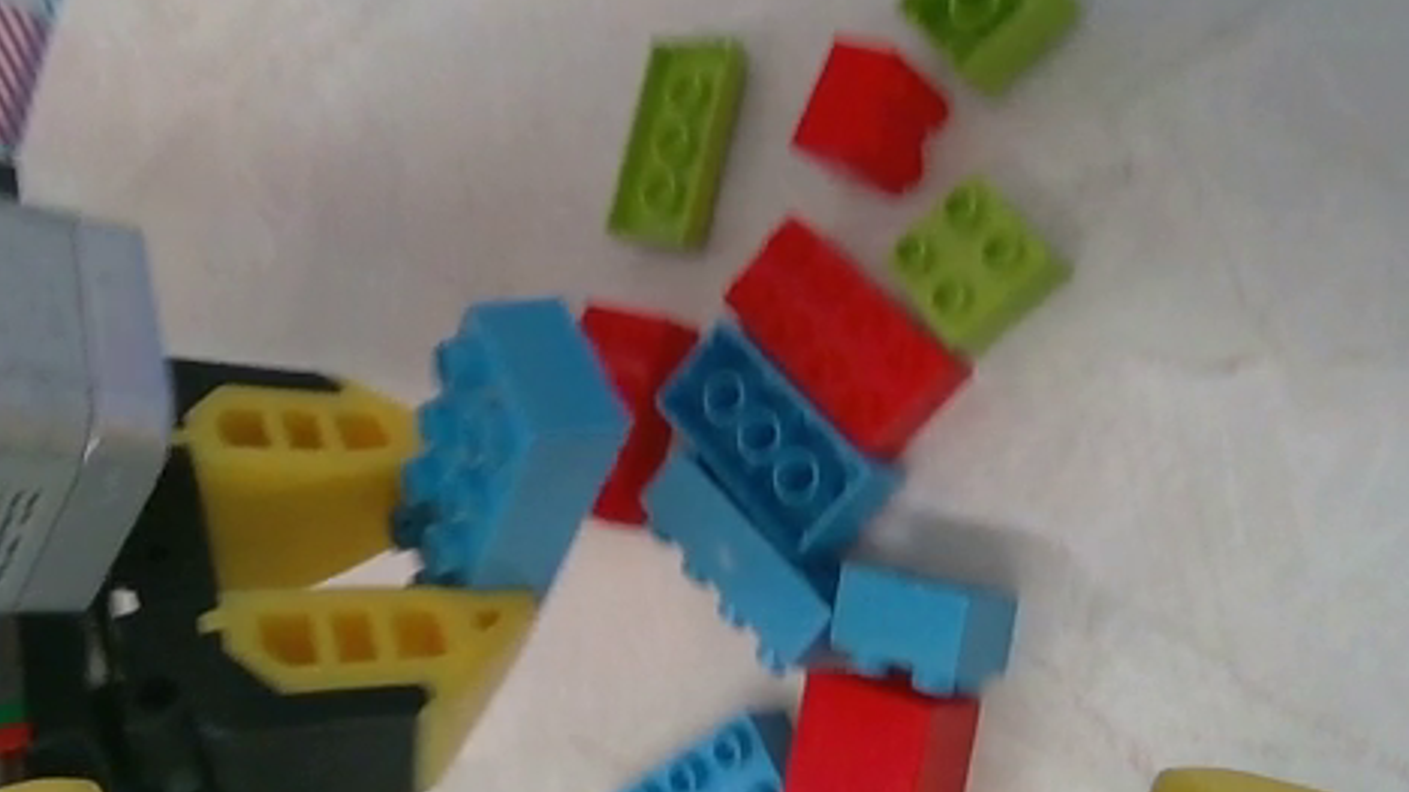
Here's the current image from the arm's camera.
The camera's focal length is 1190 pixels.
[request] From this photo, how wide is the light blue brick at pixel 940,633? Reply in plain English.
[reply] 2.2 cm wide.
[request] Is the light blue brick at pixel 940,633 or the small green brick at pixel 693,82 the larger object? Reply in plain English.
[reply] The small green brick is physically larger.
